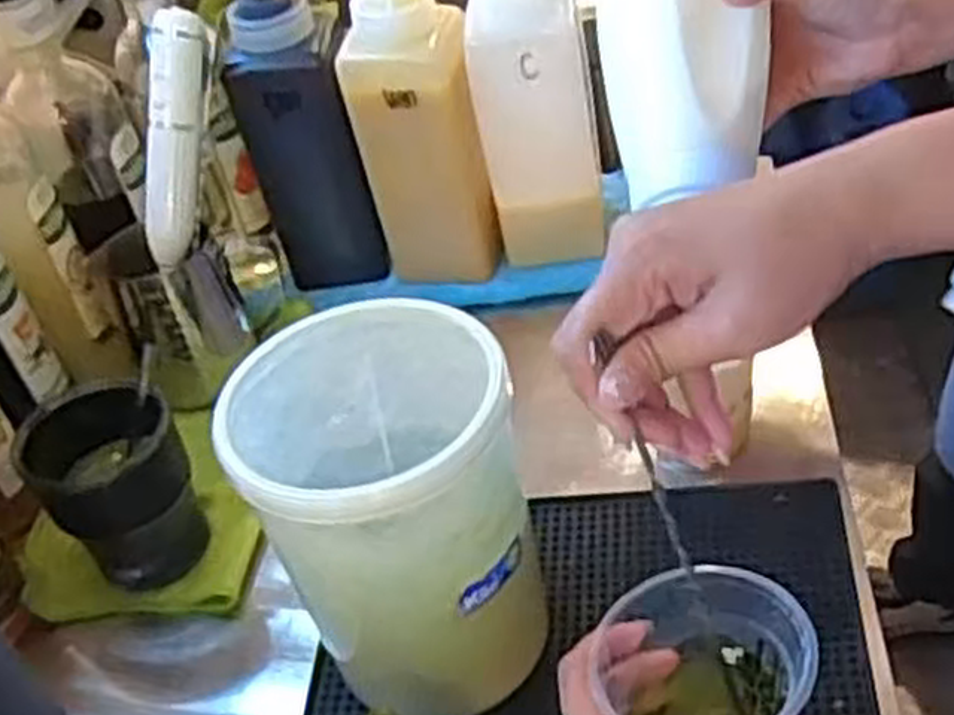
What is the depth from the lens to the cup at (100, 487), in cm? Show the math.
Edge pixels: (69, 392), (166, 586)
True size across the view ≈ 13.0 cm
Size in pixels = √((166 - 69)² + (586 - 392)²) = 217 px
Focal length ≈ 1140 px
Depth = focal length · true size / size in pixels = 1140 · 13.0 / 217 = 68.3 cm
